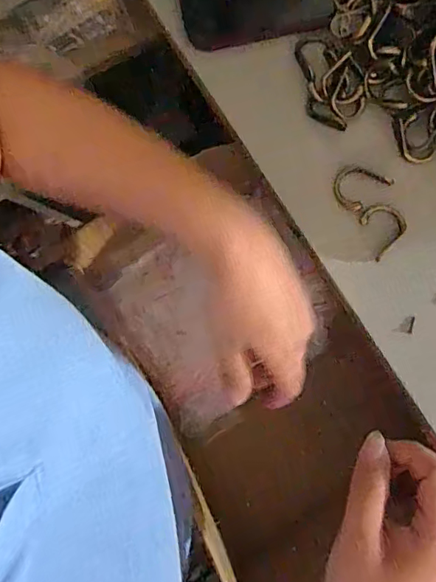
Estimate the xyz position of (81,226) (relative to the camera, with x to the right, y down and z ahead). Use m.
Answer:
(-0.113, -0.059, 0.437)

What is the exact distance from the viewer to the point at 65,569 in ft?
0.882

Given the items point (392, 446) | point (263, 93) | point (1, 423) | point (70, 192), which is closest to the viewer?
point (1, 423)

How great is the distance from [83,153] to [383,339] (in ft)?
0.822

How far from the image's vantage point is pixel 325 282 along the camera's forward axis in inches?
14.82

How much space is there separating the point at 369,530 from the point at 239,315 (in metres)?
0.139

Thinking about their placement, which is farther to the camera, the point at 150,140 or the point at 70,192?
the point at 70,192

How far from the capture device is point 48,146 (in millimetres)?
333

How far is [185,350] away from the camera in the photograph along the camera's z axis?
0.524 metres

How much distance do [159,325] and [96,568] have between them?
0.876ft

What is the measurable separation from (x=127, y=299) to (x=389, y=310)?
10.74 inches

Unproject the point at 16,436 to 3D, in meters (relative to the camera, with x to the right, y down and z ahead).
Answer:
(-0.090, 0.062, 0.264)

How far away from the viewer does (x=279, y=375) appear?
33.3 cm

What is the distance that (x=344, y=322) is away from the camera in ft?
1.222

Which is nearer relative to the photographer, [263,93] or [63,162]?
[63,162]

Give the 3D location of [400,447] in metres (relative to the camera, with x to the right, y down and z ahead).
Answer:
(0.113, 0.092, 0.307)

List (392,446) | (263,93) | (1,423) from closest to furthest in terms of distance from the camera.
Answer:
(1,423)
(392,446)
(263,93)

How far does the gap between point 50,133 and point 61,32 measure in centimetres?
22.0

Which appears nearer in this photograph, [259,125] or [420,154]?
[420,154]

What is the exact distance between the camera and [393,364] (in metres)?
0.361

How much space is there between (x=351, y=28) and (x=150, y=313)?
33.7 centimetres

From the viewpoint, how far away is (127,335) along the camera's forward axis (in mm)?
527

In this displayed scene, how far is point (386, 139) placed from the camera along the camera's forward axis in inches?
14.75
